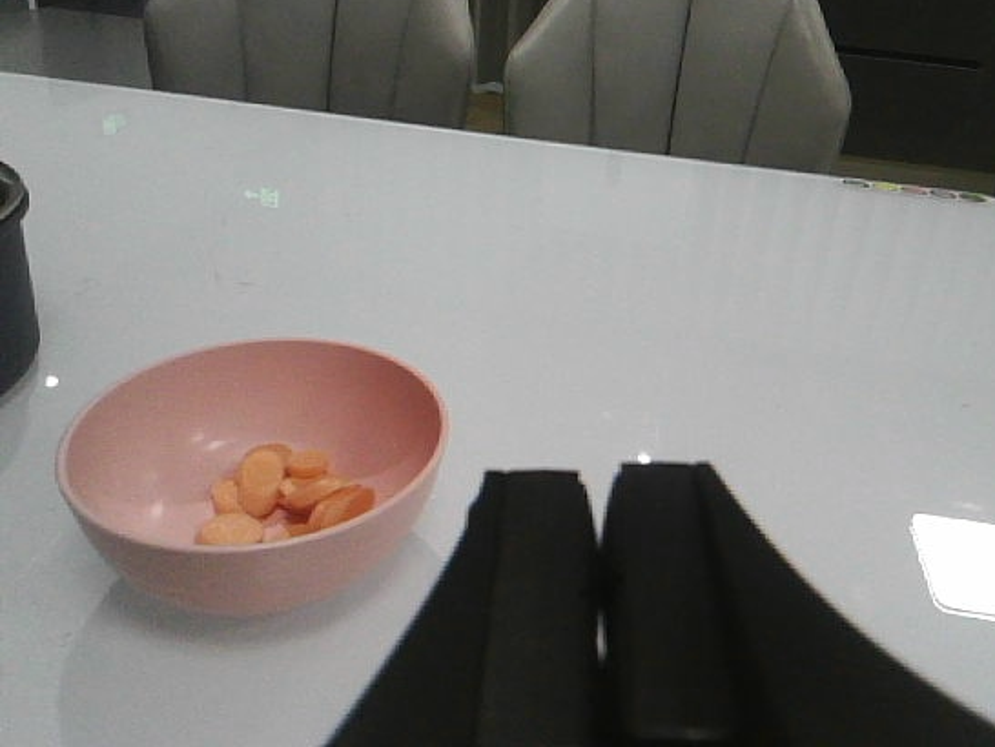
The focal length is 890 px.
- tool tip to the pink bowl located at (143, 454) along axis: 20 cm.
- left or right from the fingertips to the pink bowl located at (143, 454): Left.
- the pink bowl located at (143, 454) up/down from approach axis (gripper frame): 11 cm down.
